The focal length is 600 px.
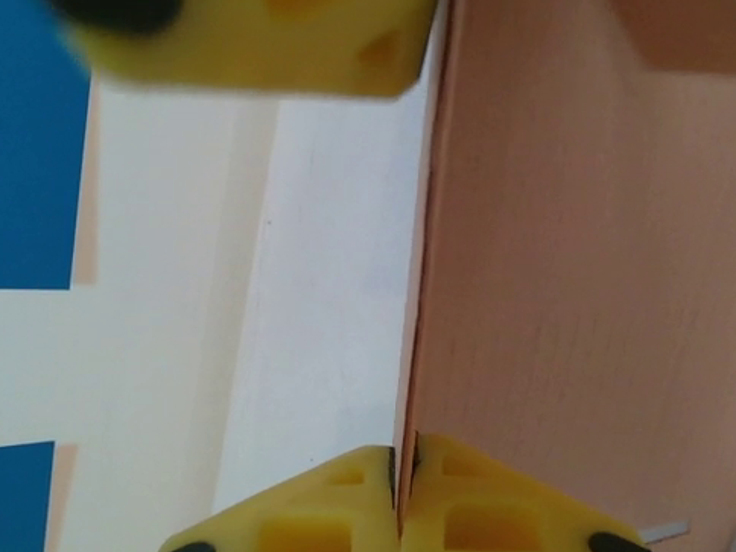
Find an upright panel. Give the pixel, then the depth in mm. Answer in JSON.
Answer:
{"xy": [621, 268], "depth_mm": 105}

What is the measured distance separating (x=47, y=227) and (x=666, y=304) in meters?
0.423

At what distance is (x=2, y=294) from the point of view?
424 mm

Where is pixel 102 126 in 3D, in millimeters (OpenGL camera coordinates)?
(-185, 104, -418)

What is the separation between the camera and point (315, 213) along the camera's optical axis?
1.302 ft

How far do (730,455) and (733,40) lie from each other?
0.262 feet

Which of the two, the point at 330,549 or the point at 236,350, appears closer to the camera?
the point at 330,549

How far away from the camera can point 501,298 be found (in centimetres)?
10.5

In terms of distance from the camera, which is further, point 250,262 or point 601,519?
point 250,262

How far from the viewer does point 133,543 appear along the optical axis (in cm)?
54.3

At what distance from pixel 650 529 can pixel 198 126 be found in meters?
0.410

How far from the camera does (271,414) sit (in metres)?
0.446

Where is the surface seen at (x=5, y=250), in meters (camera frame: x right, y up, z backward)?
(-0.248, 0.018, -0.416)

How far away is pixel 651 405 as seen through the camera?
0.372 feet

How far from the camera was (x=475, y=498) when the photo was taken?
0.238 feet

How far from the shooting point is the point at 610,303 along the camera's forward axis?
107 mm

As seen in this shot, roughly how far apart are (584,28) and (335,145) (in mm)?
289

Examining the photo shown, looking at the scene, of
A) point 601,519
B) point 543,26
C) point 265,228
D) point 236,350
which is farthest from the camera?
point 236,350
